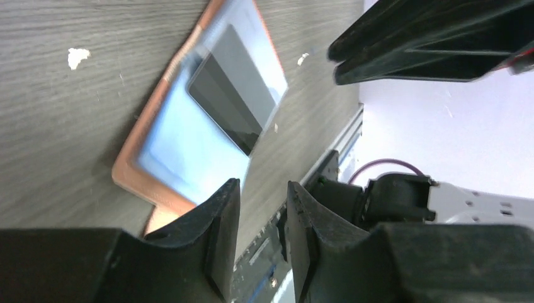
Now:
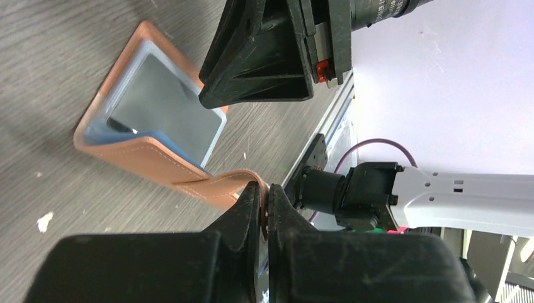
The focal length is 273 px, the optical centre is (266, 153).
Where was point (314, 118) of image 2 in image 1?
[332, 132]
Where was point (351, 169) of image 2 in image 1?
[371, 181]
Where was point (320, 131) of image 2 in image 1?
[335, 148]
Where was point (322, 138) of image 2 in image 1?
[337, 155]
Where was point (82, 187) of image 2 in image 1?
[128, 45]
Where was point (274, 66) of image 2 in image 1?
moved
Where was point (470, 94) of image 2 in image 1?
[476, 139]
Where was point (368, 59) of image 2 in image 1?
[380, 96]
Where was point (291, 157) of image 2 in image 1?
[310, 160]
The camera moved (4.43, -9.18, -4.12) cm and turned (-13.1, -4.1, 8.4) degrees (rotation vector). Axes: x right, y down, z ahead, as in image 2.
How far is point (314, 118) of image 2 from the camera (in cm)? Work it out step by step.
In image 1: (332, 132)
Lens distortion: small
Corrected for the turn = (332, 132) rotated by (13.1, 4.1, -8.4) degrees = (348, 54)
Parallax in y = 54 - 118 = -64 px
Pixels from centre = 54 - 153 = -99 px
Depth = (focal length * move down - pixels from centre * move ahead) / parallax = (273 * (-9.18) - (-99) * (-4.12)) / (-64) = (-2506.14 - 407.88) / (-64) = -2914.02 / (-64) = 45.5 cm
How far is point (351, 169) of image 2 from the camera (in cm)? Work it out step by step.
In image 1: (371, 181)
Lens distortion: small
Corrected for the turn = (371, 181) rotated by (13.1, 4.1, -8.4) degrees = (394, 101)
Parallax in y = 101 - 169 = -68 px
Pixels from centre = 101 - 153 = -52 px
Depth = (focal length * move down - pixels from centre * move ahead) / parallax = (273 * (-9.18) - (-52) * (-4.12)) / (-68) = (-2506.14 - 214.24) / (-68) = -2720.38 / (-68) = 40.0 cm
